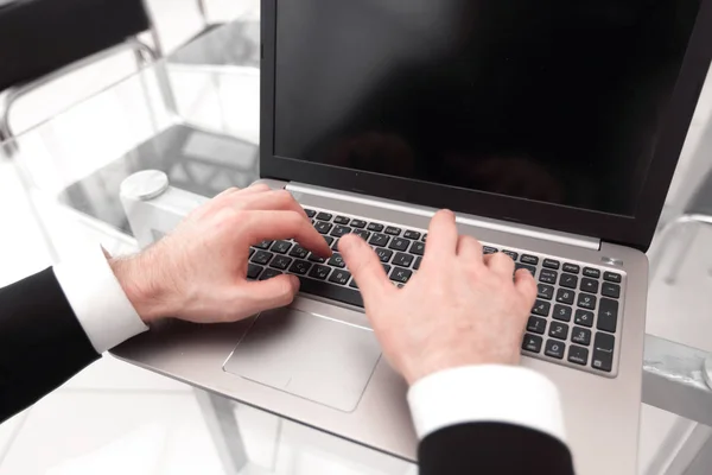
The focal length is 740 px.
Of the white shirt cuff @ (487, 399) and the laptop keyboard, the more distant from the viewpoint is the laptop keyboard.
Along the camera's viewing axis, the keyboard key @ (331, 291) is 61.7cm out.
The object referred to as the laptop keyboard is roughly 30.9cm long.
